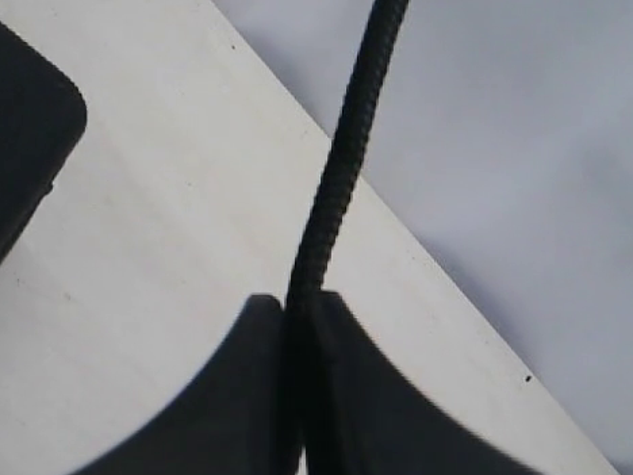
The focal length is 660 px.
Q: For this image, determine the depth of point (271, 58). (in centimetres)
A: Point (271, 58) sits about 40.8 centimetres away.
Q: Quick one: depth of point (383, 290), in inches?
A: Roughly 14.6 inches.
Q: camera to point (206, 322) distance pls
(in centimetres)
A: Roughly 25.6 centimetres.
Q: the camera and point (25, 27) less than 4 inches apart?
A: no
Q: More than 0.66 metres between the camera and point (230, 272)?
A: no
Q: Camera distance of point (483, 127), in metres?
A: It's about 0.396 metres away.
